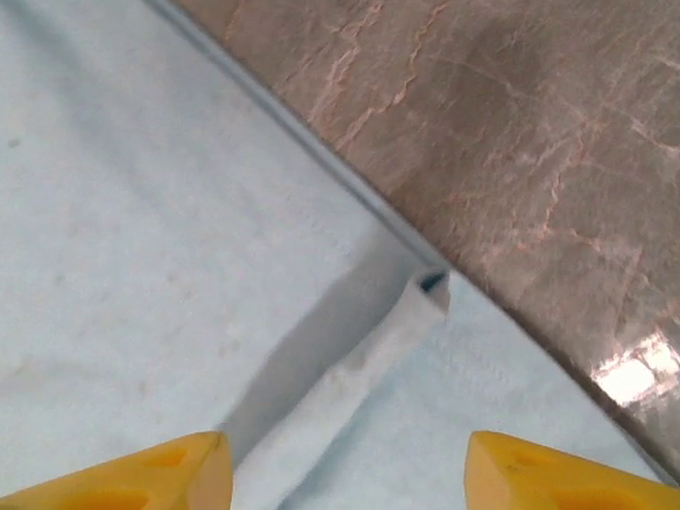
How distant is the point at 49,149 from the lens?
168mm

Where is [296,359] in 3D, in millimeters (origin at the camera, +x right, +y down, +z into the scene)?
(-14, 33, 170)

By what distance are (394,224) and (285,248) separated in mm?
34

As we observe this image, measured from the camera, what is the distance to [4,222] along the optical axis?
0.596 ft

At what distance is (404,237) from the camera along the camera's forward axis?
0.488 feet

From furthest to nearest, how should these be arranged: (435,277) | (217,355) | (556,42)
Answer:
(217,355) → (435,277) → (556,42)

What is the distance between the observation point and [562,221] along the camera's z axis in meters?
0.14

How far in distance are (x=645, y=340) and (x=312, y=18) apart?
0.12 meters

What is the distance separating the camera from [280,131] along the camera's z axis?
0.485 feet

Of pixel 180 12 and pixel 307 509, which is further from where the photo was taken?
pixel 307 509

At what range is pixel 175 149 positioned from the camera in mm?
157

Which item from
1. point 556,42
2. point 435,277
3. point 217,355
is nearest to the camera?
point 556,42

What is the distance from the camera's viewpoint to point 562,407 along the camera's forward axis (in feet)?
0.50

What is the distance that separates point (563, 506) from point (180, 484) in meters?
0.05

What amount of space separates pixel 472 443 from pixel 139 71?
0.435ft

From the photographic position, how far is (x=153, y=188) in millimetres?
163

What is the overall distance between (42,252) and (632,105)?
7.23 inches

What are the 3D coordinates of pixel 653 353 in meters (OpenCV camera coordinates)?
(0.085, 0.027, 0.142)

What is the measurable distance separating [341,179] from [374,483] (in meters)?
0.10

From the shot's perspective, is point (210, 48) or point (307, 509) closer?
point (210, 48)

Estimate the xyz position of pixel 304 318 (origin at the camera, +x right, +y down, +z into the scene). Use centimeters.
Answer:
(-1.1, 2.0, 16.5)

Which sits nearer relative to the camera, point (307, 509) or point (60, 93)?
point (60, 93)

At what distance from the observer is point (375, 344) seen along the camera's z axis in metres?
0.14
